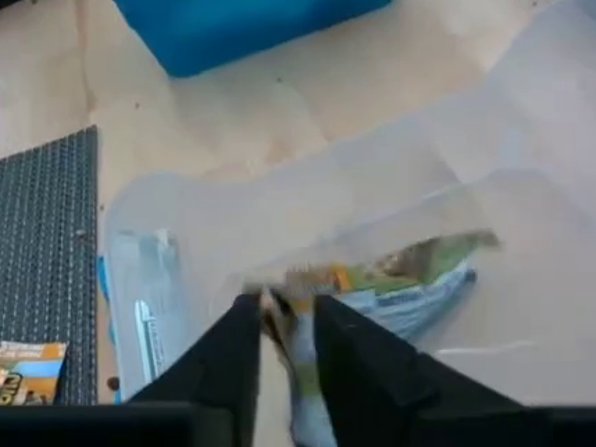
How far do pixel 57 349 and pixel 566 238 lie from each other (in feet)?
0.798

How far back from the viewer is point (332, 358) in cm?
8.8

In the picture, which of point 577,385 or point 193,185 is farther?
point 193,185

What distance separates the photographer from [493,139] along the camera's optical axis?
238mm

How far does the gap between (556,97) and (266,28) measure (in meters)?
0.178

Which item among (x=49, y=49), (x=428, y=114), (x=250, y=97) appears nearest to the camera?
(x=428, y=114)

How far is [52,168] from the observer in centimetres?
28.8

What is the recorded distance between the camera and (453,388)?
6.4 centimetres

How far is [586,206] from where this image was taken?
21.2 centimetres

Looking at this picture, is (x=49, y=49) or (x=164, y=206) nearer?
(x=164, y=206)

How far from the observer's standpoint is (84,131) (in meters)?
0.302

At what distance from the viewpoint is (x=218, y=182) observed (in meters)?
0.256

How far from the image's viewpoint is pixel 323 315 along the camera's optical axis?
9.4cm

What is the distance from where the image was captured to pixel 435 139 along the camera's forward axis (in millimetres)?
244

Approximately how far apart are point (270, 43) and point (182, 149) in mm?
97

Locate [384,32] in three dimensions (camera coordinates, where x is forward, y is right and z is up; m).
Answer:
(0.294, 0.053, 0.120)

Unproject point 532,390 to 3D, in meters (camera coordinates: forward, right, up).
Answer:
(0.177, 0.087, -0.063)

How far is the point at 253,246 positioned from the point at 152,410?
0.197 metres

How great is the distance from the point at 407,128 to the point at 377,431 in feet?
0.673

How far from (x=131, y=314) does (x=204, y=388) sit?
9.0 cm

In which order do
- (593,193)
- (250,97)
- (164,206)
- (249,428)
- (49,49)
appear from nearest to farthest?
(249,428) < (164,206) < (593,193) < (250,97) < (49,49)

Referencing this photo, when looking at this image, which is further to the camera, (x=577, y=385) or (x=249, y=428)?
(x=577, y=385)

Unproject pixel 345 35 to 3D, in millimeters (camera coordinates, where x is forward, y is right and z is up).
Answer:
(300, 30, 122)
